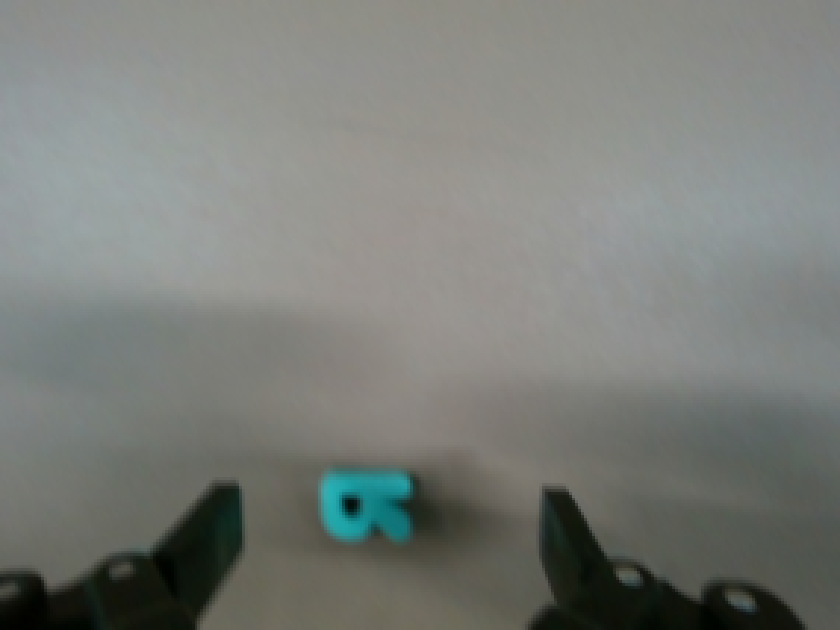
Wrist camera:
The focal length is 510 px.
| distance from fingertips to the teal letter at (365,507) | 3 centimetres |
